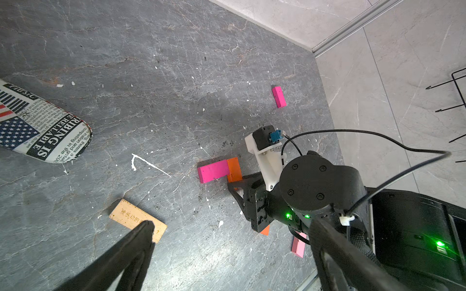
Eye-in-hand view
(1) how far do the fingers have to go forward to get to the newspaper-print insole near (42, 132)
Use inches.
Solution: 4.1 in
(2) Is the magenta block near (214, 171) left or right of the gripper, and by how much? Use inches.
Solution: left: 1.3 in
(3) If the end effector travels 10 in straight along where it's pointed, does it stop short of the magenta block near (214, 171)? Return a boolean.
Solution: false
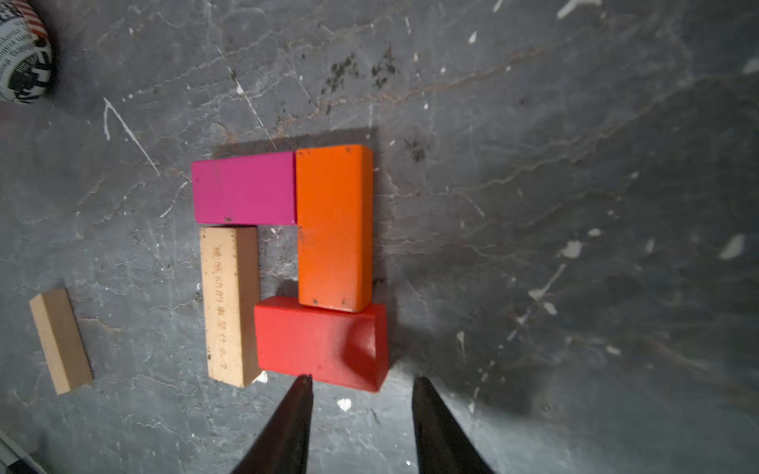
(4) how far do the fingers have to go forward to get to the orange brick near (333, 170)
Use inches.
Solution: 1.5 in
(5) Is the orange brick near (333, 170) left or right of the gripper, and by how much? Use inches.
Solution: left: 0.5 in
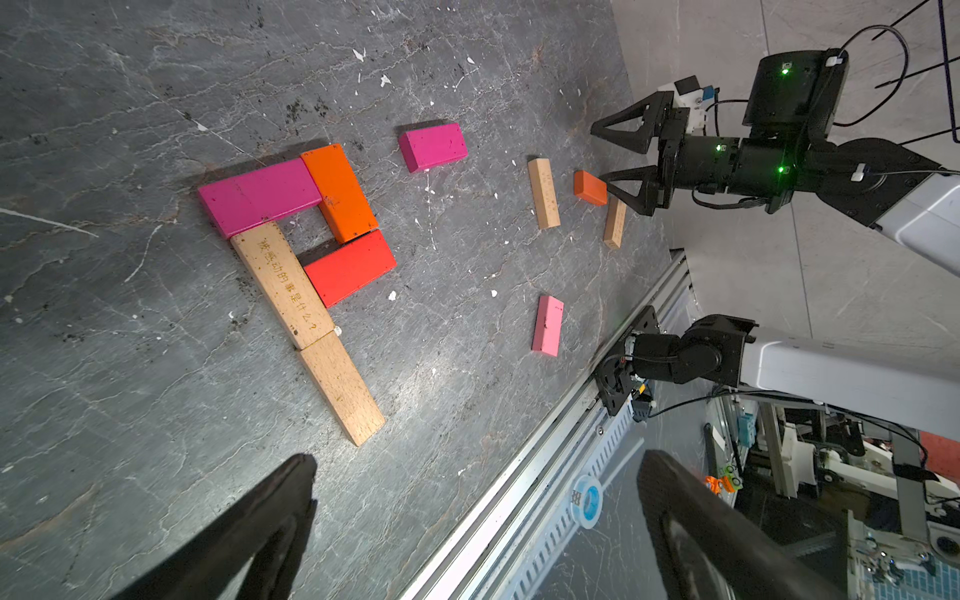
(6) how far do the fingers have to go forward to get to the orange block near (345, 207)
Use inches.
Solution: 6.8 in
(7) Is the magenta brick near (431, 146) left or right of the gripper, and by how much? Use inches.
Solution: left: 1.6 in
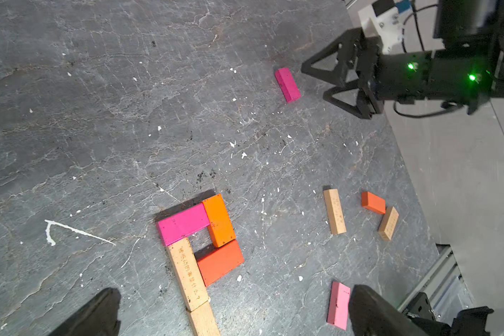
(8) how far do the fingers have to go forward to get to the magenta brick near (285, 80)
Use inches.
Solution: 16.1 in
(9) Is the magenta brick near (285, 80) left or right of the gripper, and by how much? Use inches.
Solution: right: 3.7 in
